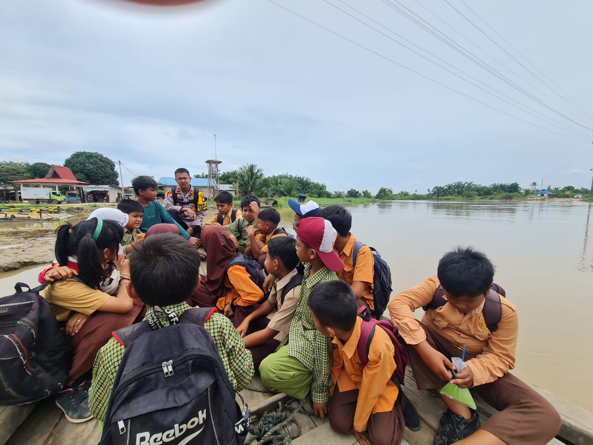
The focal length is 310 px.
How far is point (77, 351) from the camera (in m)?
1.13
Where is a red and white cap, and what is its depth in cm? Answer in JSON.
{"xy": [321, 240], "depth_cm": 124.1}
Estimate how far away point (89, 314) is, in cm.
112.5
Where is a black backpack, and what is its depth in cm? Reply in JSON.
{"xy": [487, 309], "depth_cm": 113.1}
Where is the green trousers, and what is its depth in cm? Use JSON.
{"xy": [285, 374], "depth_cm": 118.6}
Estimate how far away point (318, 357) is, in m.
1.20
